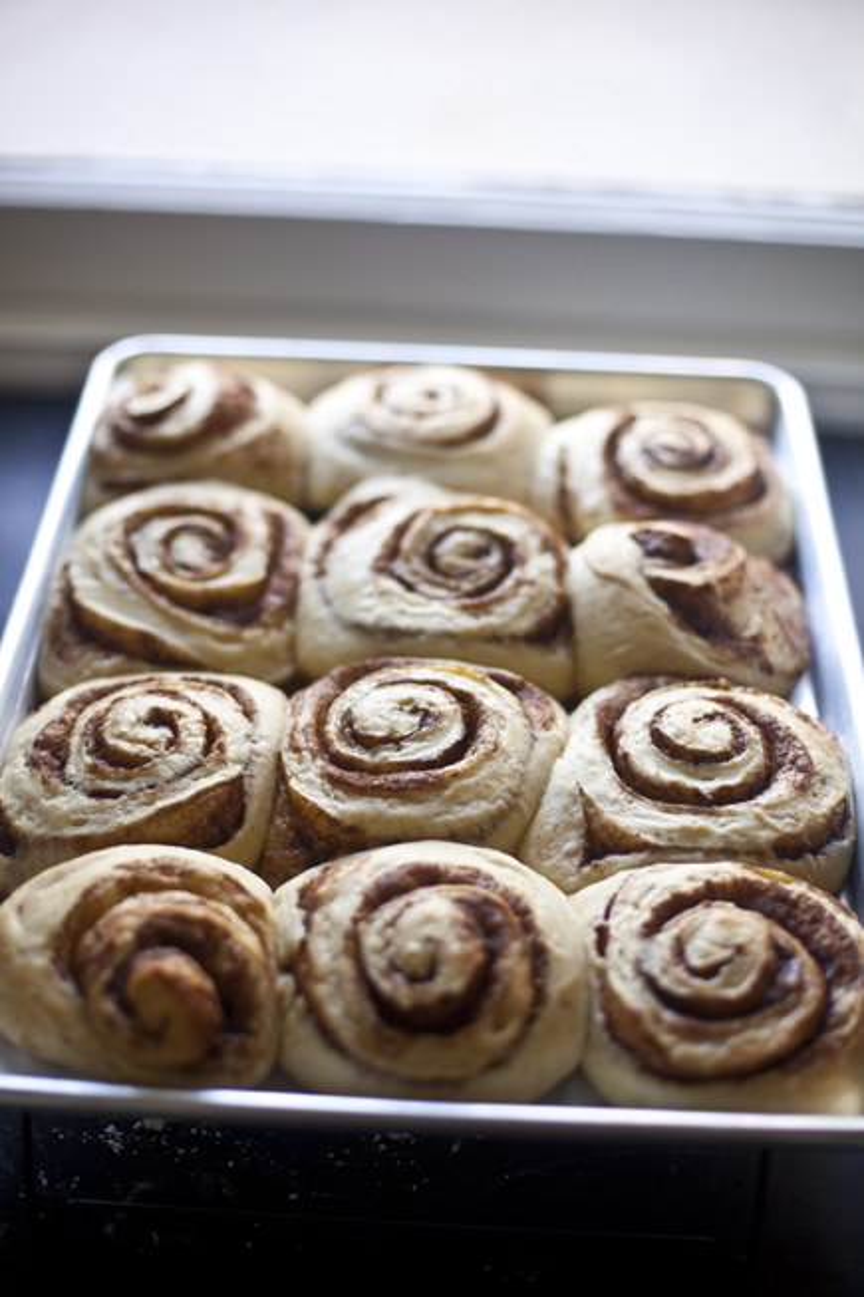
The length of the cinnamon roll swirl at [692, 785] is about 87 mm.
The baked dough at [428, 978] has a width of 80 mm.
